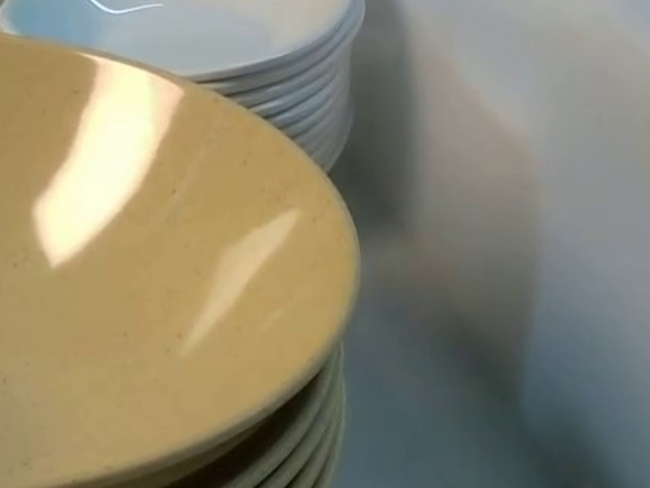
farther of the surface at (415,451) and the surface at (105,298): the surface at (415,451)
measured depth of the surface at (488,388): 49cm
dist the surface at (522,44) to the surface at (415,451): 14cm
